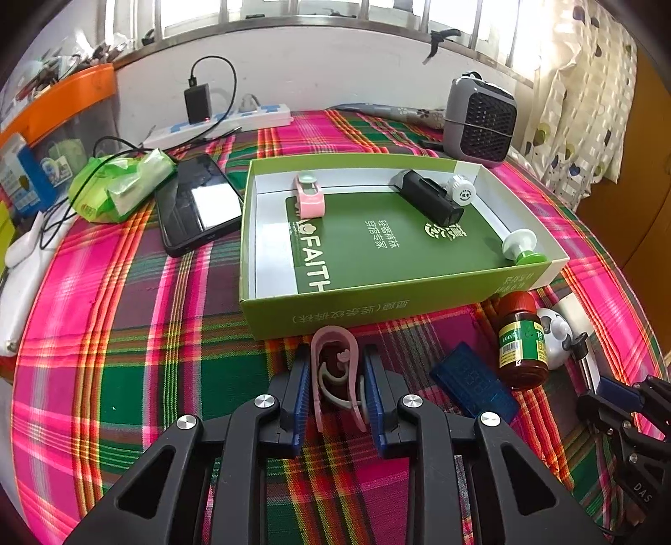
Measured from the camera, the point at (308, 442) is one hundred one millimetres away.
The pink loop clip at (336, 377) is at a depth of one hundred fourteen millimetres.
Out of the point at (417, 165) and the point at (322, 438), closest to the camera is the point at (322, 438).
The point at (325, 125) lies at a distance from the pink loop clip at (336, 377) of about three hundred ninety-eight millimetres.
Along the camera's viewing axis, the point at (296, 301) is one hundred nine millimetres out.
The point at (325, 125) is at a depth of three hundred sixty-eight millimetres.
Judging by eye, the point at (140, 195) is one hundred eighty-eight millimetres from the camera.
Along the camera's viewing axis, the point at (389, 483) is eighty-nine millimetres out.
